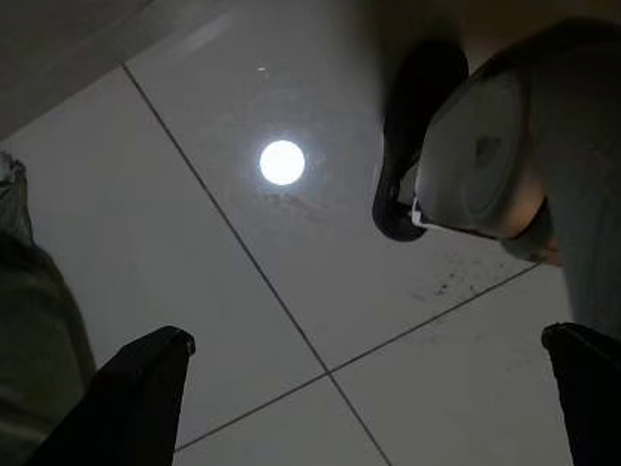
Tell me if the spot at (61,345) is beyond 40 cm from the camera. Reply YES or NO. YES
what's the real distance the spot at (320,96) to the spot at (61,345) 35.6 cm
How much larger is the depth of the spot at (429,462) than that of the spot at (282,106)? 14.2 cm
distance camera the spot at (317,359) 66.8 cm
